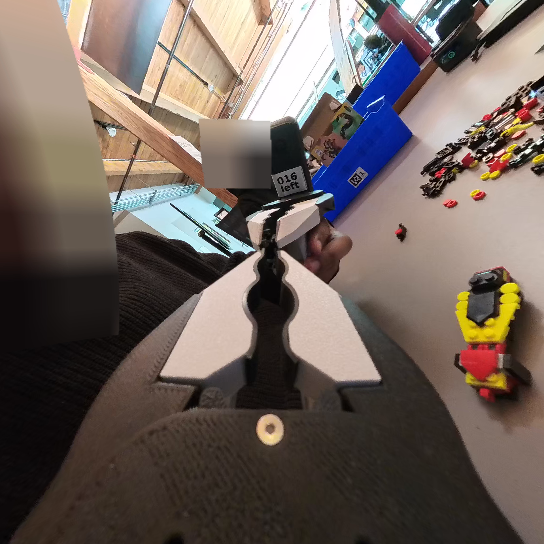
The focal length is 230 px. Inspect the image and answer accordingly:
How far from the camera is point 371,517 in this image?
3.9 centimetres

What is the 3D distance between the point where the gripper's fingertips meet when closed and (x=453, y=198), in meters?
0.237

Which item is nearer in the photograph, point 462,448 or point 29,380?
point 462,448

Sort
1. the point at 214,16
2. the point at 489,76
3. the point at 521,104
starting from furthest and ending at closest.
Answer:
the point at 214,16
the point at 489,76
the point at 521,104

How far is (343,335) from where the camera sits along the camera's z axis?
0.077 metres

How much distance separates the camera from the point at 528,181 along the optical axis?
7.38 inches

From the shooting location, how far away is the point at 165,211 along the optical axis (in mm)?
4749

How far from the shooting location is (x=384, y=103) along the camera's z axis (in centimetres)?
46.9

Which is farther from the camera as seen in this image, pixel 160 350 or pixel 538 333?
pixel 538 333

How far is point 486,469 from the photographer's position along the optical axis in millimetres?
111

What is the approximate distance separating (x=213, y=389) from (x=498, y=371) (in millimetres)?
145

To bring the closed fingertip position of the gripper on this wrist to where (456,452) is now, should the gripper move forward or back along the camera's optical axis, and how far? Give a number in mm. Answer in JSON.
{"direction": "back", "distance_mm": 103}

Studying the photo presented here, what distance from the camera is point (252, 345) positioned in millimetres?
74

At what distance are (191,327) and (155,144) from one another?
237.3 centimetres

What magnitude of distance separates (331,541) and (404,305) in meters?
0.218

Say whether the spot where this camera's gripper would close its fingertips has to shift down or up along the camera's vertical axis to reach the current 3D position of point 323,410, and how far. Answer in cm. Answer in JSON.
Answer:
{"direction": "down", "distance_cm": 4.9}

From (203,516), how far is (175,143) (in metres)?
2.316

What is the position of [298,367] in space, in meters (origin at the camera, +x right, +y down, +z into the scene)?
(0.008, 0.029, 0.071)

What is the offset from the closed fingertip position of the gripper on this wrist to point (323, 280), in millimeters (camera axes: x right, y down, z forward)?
(60, 24, 110)

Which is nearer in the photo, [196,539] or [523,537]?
[196,539]

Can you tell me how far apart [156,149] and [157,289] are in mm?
2171

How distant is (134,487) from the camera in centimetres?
4.2

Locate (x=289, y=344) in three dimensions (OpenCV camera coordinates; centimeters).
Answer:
(0.6, 2.4, 7.4)

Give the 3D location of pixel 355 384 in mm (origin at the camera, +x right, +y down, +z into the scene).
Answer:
(23, 31, 63)

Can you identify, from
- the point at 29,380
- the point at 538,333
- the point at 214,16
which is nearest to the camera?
the point at 538,333

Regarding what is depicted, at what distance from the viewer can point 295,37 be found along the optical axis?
486.9 cm

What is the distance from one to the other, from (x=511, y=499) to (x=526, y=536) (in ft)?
0.035
